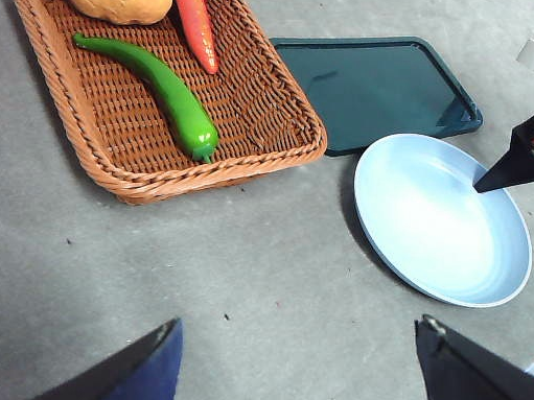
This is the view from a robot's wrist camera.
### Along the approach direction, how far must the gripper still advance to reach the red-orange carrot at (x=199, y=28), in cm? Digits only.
37.3

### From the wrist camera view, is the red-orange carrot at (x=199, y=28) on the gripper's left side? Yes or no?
yes

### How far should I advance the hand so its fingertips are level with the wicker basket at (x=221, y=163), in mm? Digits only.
218

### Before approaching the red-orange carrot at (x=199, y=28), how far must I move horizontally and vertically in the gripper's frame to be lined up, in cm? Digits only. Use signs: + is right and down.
(-9.6, -9.8)

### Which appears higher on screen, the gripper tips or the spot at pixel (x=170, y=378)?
the gripper tips

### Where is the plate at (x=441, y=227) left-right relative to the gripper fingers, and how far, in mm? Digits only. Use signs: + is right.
142

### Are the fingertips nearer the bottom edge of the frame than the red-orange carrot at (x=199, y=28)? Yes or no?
yes

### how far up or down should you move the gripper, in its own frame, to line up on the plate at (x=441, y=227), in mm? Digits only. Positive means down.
88

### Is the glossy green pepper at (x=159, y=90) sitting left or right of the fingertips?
left

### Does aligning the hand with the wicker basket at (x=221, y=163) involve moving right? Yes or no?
no

